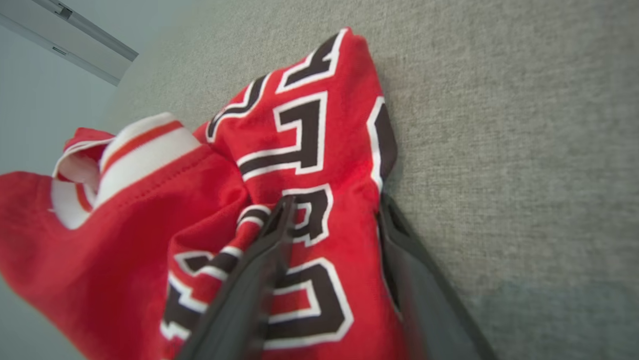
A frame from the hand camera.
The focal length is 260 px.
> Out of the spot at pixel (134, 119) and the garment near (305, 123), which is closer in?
Of the spot at pixel (134, 119) and the garment near (305, 123), the lower depth value goes to the garment near (305, 123).
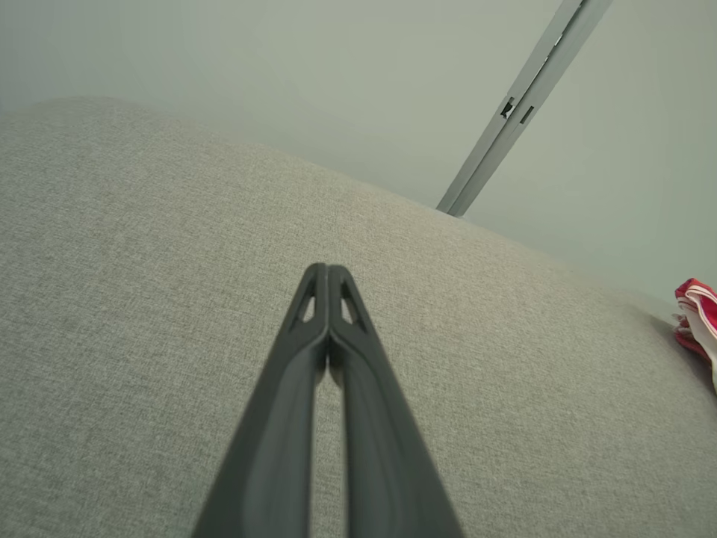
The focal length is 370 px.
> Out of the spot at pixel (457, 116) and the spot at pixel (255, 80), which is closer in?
Of the spot at pixel (457, 116) and the spot at pixel (255, 80), the lower depth value goes to the spot at pixel (255, 80).
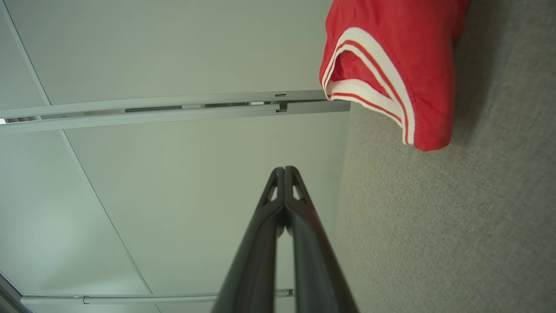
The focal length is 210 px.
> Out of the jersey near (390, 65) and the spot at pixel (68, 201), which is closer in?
Of the jersey near (390, 65) and the spot at pixel (68, 201), the lower depth value goes to the jersey near (390, 65).
